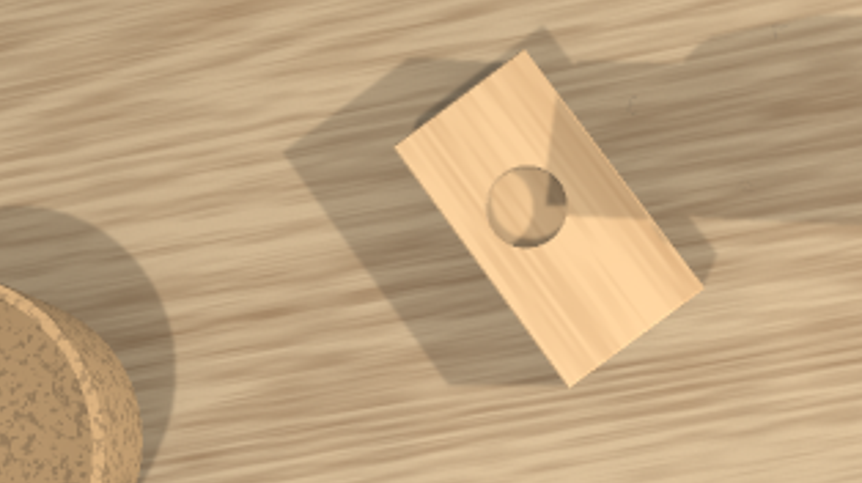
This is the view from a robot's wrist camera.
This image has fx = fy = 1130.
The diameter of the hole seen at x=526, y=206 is 1.9 centimetres.
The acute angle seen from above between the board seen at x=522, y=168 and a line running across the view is 54 deg.
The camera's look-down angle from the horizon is 78 deg.
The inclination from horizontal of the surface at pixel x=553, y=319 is 0 deg.
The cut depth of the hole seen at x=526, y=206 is 0.4 centimetres.
